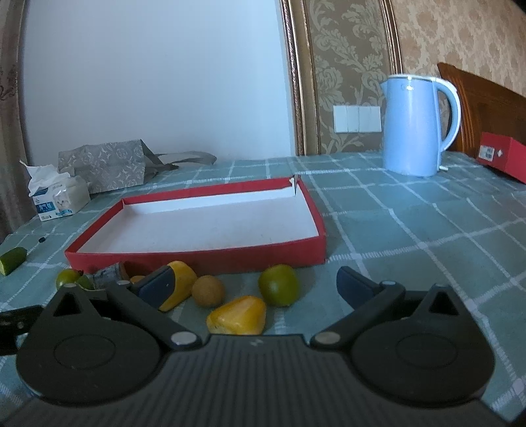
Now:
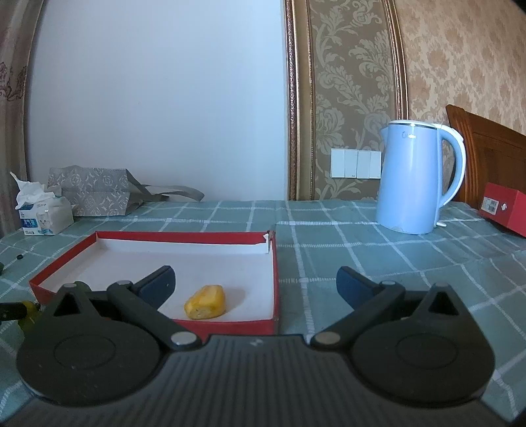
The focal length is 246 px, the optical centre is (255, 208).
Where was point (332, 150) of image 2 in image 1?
[334, 107]
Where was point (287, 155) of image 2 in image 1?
[292, 114]
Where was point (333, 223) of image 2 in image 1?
[345, 170]
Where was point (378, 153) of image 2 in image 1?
[377, 108]
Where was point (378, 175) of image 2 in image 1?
[379, 128]
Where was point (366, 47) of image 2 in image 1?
[357, 10]
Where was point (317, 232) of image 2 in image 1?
[333, 177]
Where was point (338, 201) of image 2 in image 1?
[345, 154]
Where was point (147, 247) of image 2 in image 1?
[178, 204]
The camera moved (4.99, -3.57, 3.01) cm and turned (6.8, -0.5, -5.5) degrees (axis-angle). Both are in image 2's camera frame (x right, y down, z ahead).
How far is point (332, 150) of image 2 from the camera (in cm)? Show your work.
Match in image 1: (334, 107)
Lens distortion: too large to triangulate
Depth ≈ 71.9 cm
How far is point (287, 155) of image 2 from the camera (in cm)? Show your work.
Match in image 1: (292, 114)
Lens distortion: too large to triangulate
Depth ≈ 73.3 cm
